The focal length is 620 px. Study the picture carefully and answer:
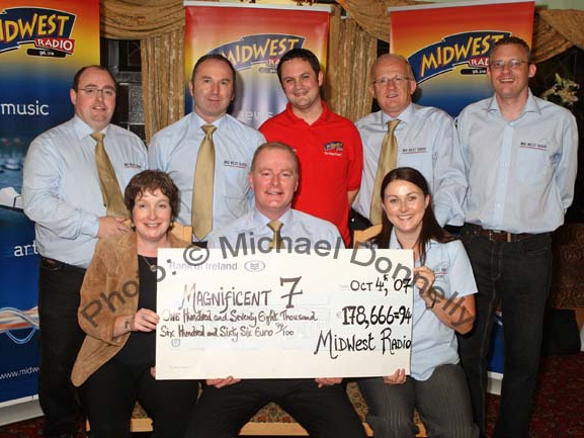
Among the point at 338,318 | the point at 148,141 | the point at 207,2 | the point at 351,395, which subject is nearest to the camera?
the point at 338,318

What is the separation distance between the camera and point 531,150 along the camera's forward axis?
3216 mm

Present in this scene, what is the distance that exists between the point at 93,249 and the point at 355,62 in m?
3.24

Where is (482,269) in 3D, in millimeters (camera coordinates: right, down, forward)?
(1001, 266, 3244)

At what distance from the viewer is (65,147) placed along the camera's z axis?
125 inches

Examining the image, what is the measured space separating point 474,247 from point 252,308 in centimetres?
140

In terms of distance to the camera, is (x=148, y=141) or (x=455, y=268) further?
(x=148, y=141)

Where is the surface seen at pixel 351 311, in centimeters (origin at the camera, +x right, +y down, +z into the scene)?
(24, 38, 251)

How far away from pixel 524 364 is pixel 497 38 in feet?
7.45

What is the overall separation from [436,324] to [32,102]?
2.71 meters

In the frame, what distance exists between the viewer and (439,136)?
11.2 feet

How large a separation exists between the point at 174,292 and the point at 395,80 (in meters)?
1.81

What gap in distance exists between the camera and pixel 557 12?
548cm

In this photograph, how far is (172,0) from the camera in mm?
5058

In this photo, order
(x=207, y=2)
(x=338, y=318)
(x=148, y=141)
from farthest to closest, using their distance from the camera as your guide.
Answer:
1. (x=148, y=141)
2. (x=207, y=2)
3. (x=338, y=318)

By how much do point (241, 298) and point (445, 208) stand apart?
130cm

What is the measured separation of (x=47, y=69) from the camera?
3746 mm

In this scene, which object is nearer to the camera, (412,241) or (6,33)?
(412,241)

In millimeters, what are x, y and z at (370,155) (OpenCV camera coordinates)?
(465, -375, 3629)

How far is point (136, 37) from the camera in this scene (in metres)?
5.07

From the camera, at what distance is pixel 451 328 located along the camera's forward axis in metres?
2.65

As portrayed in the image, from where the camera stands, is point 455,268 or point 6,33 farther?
point 6,33

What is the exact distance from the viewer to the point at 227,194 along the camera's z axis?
11.0ft
